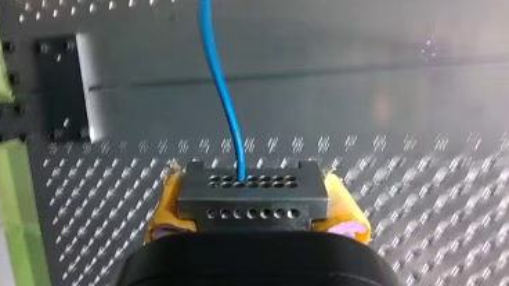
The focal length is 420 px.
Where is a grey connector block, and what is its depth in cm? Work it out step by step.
Position in the image: (252, 189)
Edges: (177, 196), (327, 196)
Apparent size = 327 - 177 = 150 px
Physical size: about 3.9 cm
Distance from the camera = focal length * physical size / apparent size = 420 * 3.9 / 150 = 10.9 cm
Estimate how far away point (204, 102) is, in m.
0.341
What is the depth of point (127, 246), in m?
0.393
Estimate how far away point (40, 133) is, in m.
0.401
